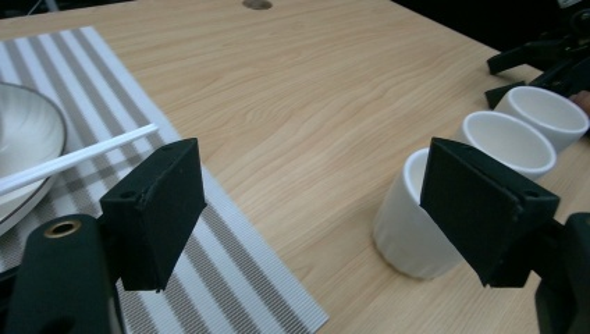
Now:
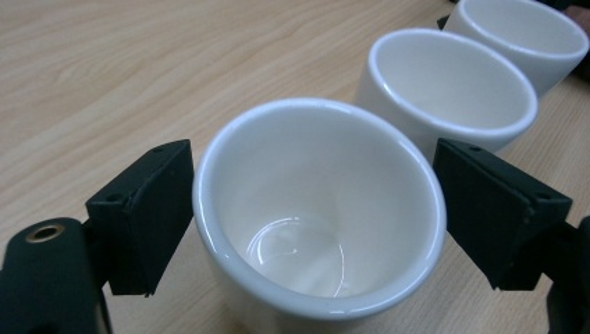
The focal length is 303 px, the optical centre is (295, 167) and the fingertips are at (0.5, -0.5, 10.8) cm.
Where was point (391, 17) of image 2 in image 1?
[450, 85]
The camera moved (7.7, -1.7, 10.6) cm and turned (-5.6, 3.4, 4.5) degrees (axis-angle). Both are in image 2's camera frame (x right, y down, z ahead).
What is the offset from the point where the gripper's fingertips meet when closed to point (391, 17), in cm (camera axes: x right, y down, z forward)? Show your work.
Same point in image 1: (450, 85)
Lens distortion: small
Corrected for the turn = (450, 85) rotated by (5.6, -3.4, -4.5) degrees = (425, 44)
Shift in x = 425 - 391 = 34 px
Pixels from centre = 425 - 295 = 130 px
Depth = (focal length * move right - pixels from centre * move ahead) / shift = (303 * 7.7 - 130 * 10.6) / 34 = (2333.1 - 1378) / 34 = 955.1 / 34 = 28.1 cm
Right of the camera ~ 9.1 cm
Down from the camera ~ -14.0 cm
Offset = (right, down, depth) - fingertips = (9.1, -14.0, 28.1) - (0.5, -0.5, 10.8) = (8.6, -13.5, 17.3) cm
If I closed now, would that point be between the fingertips? no
